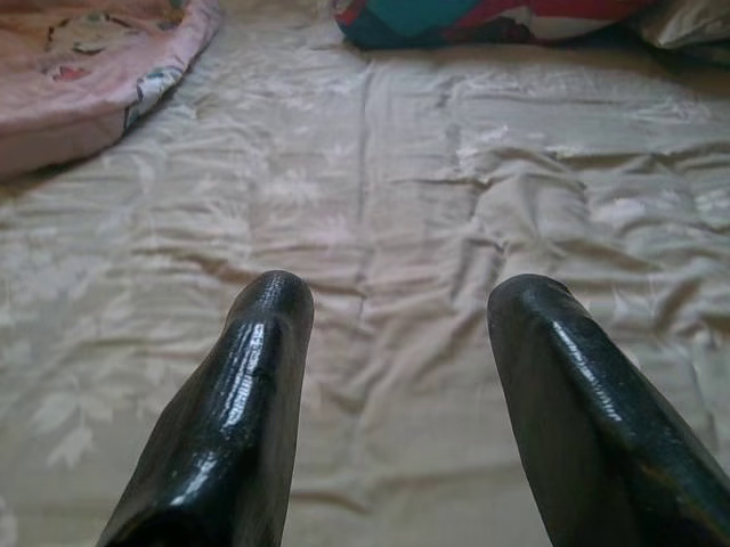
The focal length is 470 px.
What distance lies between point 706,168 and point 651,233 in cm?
20.7

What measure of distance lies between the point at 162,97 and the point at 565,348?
2.924 feet

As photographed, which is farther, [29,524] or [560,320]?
[29,524]

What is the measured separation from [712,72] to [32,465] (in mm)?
1184

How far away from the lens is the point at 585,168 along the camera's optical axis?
2.127ft

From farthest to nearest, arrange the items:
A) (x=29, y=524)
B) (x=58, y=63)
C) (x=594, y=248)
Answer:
(x=58, y=63)
(x=594, y=248)
(x=29, y=524)

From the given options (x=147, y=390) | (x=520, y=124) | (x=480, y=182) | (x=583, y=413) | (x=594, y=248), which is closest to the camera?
(x=583, y=413)

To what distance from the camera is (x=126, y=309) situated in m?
0.447

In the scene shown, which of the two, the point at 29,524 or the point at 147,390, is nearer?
the point at 29,524

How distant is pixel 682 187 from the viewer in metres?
0.615

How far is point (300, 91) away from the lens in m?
0.831

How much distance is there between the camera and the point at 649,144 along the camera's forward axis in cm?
69.1

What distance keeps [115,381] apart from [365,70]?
743mm

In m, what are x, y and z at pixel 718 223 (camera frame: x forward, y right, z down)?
(0.558, 0.438, -0.062)

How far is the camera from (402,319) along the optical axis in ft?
1.441

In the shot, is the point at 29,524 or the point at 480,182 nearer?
the point at 29,524

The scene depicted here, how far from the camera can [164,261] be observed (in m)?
0.500

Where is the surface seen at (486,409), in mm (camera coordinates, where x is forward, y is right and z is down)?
(370, 99, 110)

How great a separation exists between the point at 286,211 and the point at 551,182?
35.7 cm

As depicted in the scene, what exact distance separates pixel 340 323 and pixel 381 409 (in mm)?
99

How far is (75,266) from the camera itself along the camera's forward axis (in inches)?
19.35

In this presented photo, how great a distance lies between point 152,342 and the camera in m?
0.418

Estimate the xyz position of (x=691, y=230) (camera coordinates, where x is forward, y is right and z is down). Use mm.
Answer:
(545, 396, -52)
